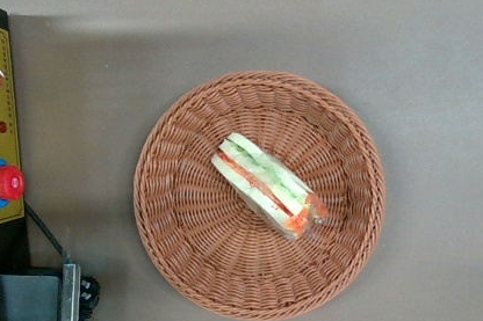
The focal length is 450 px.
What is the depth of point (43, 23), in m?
0.554
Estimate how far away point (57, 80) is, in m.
0.566
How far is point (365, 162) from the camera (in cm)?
50.8
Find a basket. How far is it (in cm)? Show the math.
Position in the image: (178, 253)
Opposite edges: (134, 196), (384, 196)
Size in pixels = 384 - 134 = 250 px
True size ≈ 29.0 cm
Distance = focal length × true size / size in pixels = 450 × 29.0 / 250 = 52.2 cm
